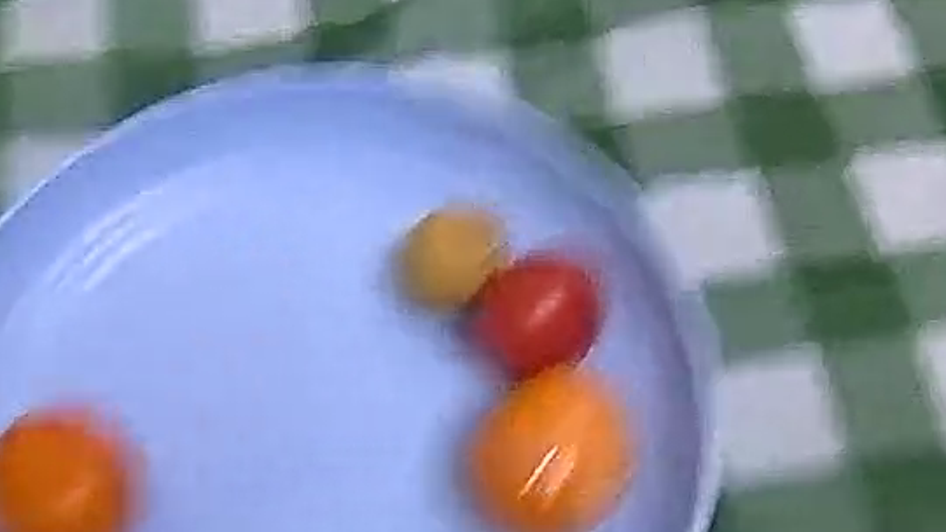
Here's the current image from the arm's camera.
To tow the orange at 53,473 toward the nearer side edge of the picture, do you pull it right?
no
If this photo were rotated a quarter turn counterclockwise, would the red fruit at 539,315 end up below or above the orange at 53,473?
above
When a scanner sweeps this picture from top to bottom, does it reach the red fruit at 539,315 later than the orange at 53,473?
no
